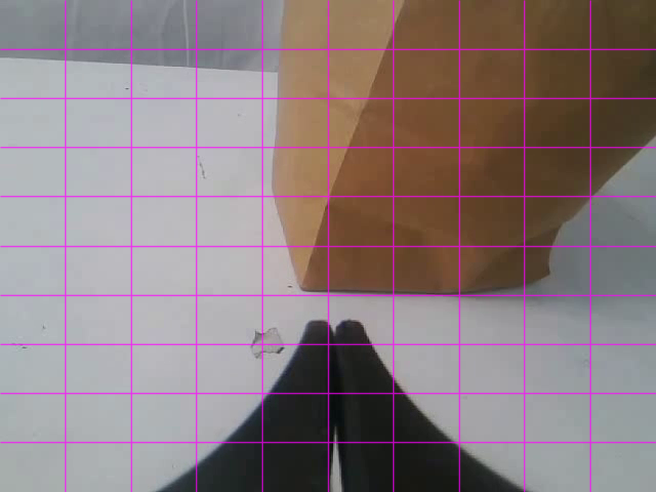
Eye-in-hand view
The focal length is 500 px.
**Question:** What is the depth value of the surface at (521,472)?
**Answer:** 10.6 inches

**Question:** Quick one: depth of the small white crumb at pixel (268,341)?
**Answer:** 12.3 inches

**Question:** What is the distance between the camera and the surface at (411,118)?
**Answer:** 10.1 inches

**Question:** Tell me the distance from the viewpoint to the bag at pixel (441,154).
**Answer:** 10.9 inches

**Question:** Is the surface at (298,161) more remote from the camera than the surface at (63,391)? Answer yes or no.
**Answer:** Yes

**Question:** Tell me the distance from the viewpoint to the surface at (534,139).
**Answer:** 10.8 inches

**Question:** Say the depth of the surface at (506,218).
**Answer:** 12.7 inches

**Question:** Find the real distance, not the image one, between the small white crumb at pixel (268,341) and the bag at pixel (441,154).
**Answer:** 6.0 inches

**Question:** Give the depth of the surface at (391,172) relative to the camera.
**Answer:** 11.2 inches

